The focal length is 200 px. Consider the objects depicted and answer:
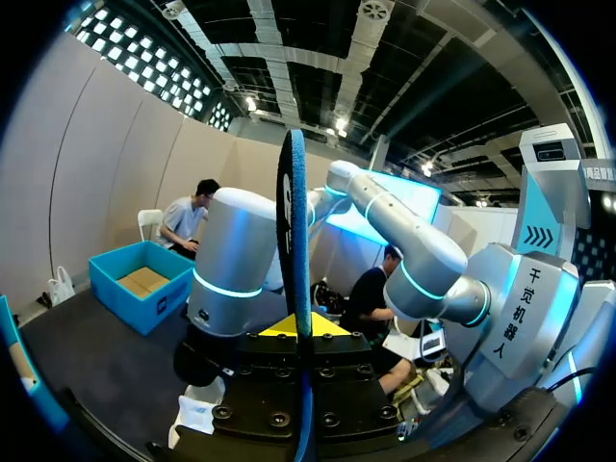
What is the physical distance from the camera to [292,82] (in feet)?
12.65

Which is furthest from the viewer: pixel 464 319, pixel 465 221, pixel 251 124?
pixel 251 124

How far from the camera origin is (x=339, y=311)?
1.65m

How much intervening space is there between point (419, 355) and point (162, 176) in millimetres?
3164

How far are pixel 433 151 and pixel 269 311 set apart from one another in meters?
6.08

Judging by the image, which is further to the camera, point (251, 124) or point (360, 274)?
point (251, 124)

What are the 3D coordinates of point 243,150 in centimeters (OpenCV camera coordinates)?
(-84.9, -115.5, 251.3)

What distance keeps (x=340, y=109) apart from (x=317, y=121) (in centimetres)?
155.3

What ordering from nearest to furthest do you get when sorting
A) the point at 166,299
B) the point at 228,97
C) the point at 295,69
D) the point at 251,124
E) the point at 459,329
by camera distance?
1. the point at 459,329
2. the point at 166,299
3. the point at 295,69
4. the point at 228,97
5. the point at 251,124

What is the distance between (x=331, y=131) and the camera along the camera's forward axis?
5.87 meters

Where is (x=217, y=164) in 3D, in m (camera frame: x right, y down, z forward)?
(-1.228, -0.982, 2.490)

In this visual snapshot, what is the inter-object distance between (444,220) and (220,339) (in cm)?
266.4

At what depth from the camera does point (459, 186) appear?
5091 mm

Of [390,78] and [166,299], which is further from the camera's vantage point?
[390,78]

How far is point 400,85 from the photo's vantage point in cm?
302.0

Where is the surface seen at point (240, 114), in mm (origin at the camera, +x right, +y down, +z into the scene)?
(-2296, -4211, 5891)

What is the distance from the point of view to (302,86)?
13.640 feet

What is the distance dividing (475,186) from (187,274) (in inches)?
276.88

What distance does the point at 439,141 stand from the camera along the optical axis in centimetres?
403.5

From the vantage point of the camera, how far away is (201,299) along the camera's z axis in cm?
22.1

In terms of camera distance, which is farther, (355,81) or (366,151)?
(366,151)

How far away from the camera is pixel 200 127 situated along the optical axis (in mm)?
2106

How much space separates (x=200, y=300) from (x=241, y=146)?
108.14 inches
